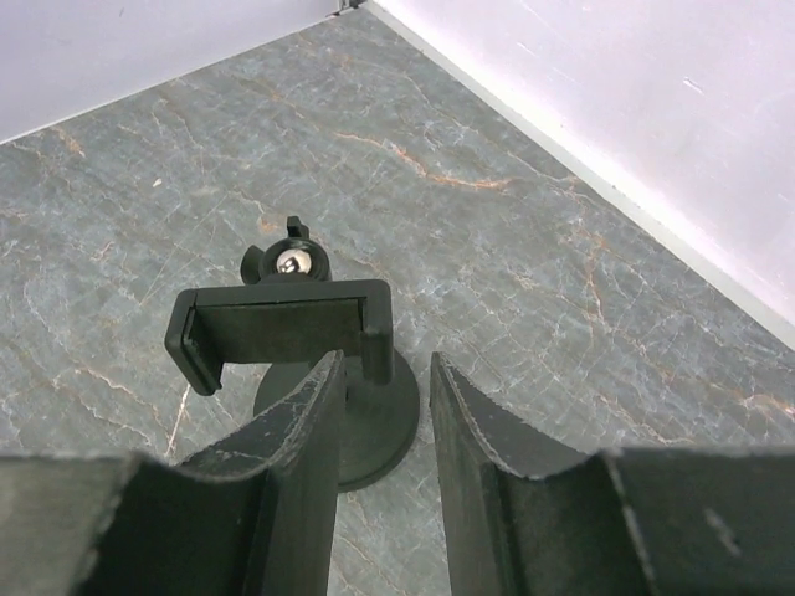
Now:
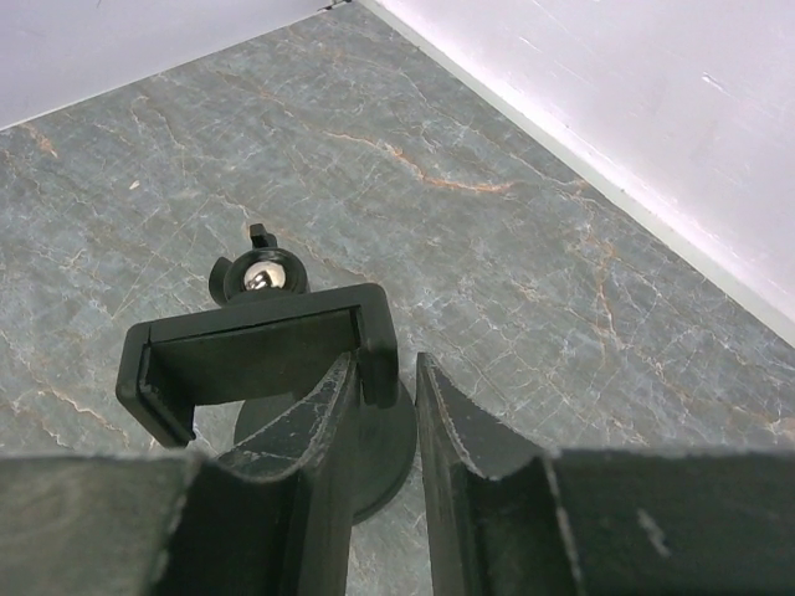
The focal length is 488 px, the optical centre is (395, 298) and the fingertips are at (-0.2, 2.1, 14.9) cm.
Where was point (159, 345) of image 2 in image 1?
[202, 309]
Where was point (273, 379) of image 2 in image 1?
[292, 349]
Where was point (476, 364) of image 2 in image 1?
[474, 346]
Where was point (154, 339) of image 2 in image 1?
[198, 304]
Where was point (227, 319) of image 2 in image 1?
[259, 295]
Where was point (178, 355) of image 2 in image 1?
[216, 319]
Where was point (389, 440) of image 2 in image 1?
[393, 412]
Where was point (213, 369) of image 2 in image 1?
[243, 334]
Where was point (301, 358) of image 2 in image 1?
[315, 334]
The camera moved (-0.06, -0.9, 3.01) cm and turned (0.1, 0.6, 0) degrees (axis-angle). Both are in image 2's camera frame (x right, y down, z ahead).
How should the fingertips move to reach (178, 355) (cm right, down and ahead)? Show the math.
Same point in image 1: (216, 319)
Lens distortion: small
Without the rotation = (216, 319) rotated by (-0.1, -0.6, 0) degrees = (210, 320)
Parallax in y = 320 - 355 = -35 px
Pixels from centre = 320 - 298 = 22 px
Depth = (focal length * move down - pixels from centre * move ahead) / parallax = (488 * (-0.9) - 22 * 3.01) / (-35) = (-439.2 - 66.22) / (-35) = -505.42 / (-35) = 14.4 cm
Right of the camera = (x - centre x) * depth / focal length = (178 - 395) * 14.4 / 488 = -6.4 cm
Down from the camera = (y - centre y) * depth / focal length = (355 - 298) * 14.4 / 488 = 1.7 cm
Offset = (right, down, depth) - fingertips = (-6.4, 1.7, 14.4) - (-0.2, 2.1, 14.9) = (-6.2, -0.4, -0.5) cm
Between the fingers? no
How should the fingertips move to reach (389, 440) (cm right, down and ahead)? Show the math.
Same point in image 1: (393, 412)
Lens distortion: small
Without the rotation = (393, 412) rotated by (-0.1, -0.6, 0) degrees = (388, 413)
Parallax in y = 413 - 440 = -27 px
Pixels from centre = 413 - 298 = 115 px
Depth = (focal length * move down - pixels from centre * move ahead) / parallax = (488 * (-0.9) - 115 * 3.01) / (-27) = (-439.2 - 346.15) / (-27) = -785.35 / (-27) = 29.1 cm
Right of the camera = (x - centre x) * depth / focal length = (389 - 395) * 29.1 / 488 = -0.4 cm
Down from the camera = (y - centre y) * depth / focal length = (440 - 298) * 29.1 / 488 = 8.5 cm
Offset = (right, down, depth) - fingertips = (-0.4, 8.5, 29.1) - (-0.2, 2.1, 14.9) = (-0.2, 6.4, 14.2) cm
Between the fingers? no
